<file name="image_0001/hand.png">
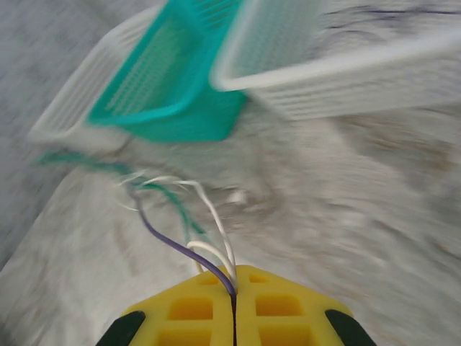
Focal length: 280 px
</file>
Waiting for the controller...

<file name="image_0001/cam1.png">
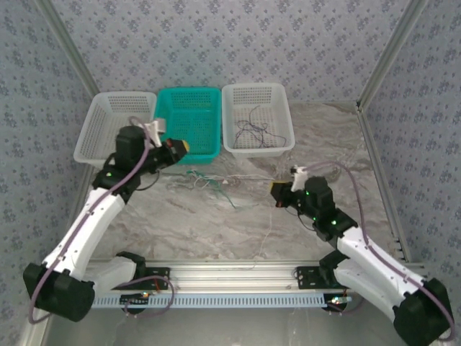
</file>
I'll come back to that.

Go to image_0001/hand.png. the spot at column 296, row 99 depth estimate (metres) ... 0.282
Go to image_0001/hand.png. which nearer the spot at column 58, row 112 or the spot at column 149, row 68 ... spot at column 149, row 68
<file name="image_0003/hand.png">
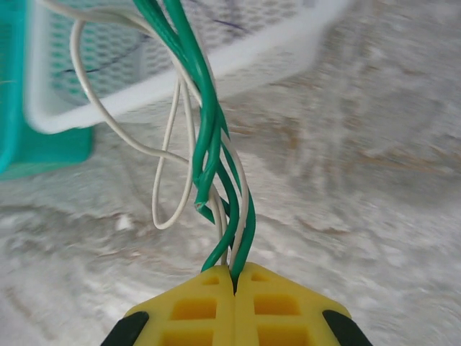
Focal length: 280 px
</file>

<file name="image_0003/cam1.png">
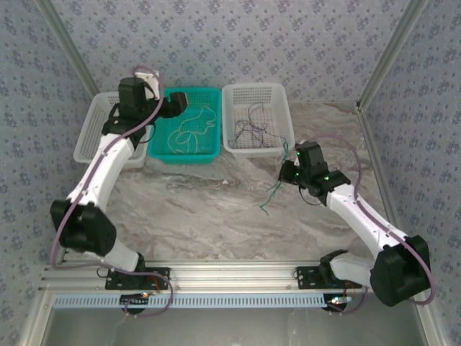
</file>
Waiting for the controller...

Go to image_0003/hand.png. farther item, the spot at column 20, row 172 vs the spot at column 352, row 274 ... spot at column 20, row 172
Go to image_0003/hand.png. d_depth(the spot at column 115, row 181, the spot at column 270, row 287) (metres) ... 0.247
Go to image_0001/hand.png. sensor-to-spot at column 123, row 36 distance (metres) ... 0.712
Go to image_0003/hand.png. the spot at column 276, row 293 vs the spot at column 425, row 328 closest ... spot at column 276, row 293
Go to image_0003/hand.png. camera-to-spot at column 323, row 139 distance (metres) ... 0.228
